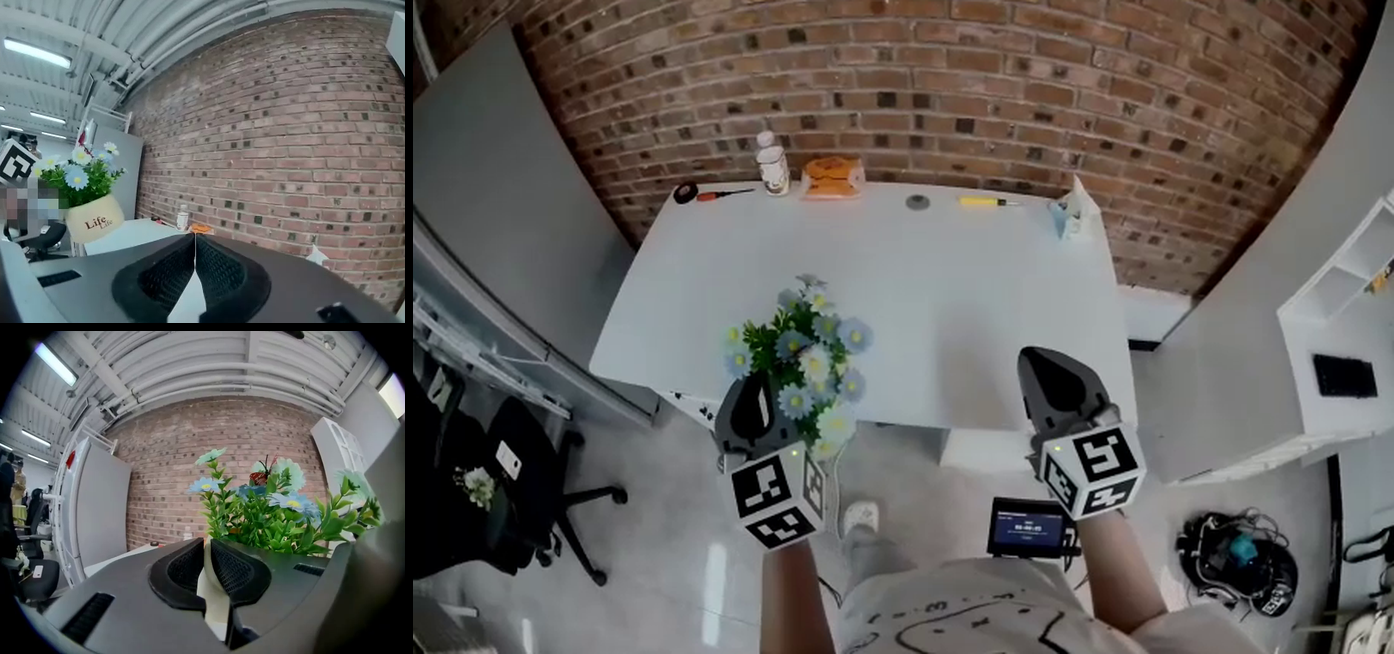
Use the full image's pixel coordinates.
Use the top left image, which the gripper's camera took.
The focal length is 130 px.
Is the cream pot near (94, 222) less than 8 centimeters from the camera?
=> No.
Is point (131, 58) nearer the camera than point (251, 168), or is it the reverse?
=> Point (251, 168).
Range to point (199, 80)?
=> 105.8 centimeters.
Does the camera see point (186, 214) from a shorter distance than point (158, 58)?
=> Yes.
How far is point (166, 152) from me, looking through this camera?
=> 113.3 centimeters.
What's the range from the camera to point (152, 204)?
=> 112.6 centimeters.
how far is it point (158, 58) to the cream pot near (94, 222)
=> 174.0 centimeters.
